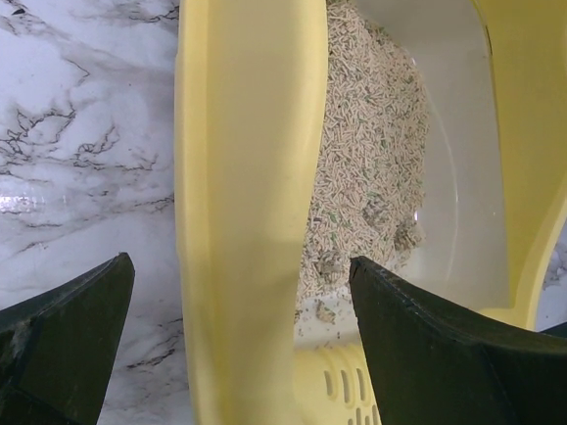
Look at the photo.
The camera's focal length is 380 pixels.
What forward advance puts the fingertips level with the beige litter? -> 5.6 inches
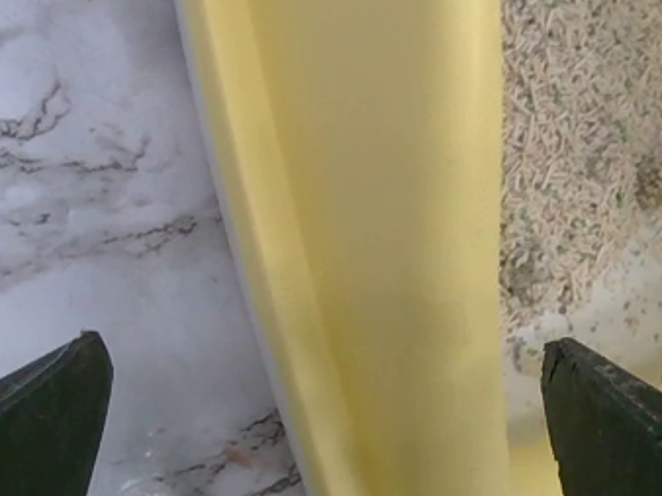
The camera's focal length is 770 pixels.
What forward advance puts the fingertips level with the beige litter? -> 6.4 inches
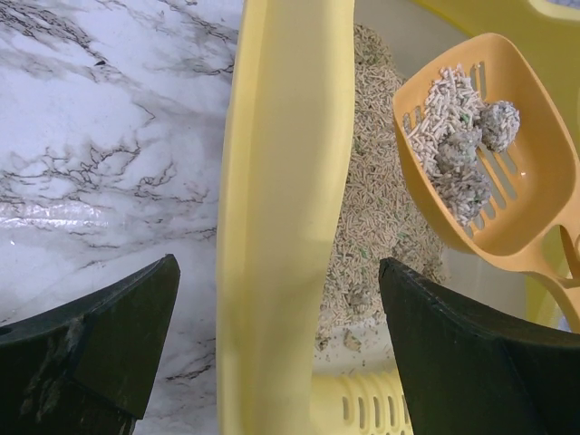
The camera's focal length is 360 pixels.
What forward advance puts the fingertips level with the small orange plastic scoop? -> 2.9 inches
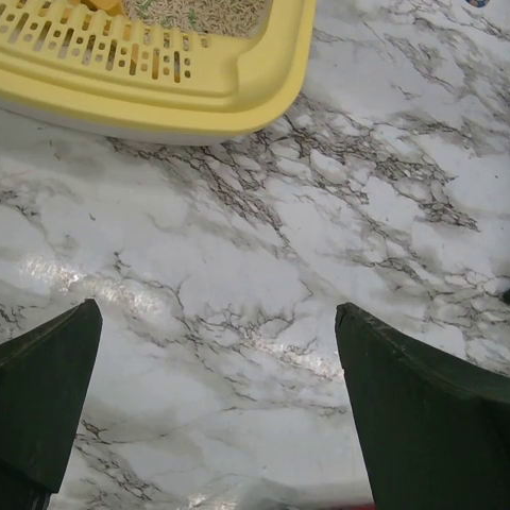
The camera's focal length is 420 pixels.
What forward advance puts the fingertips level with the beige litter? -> 12.8 inches
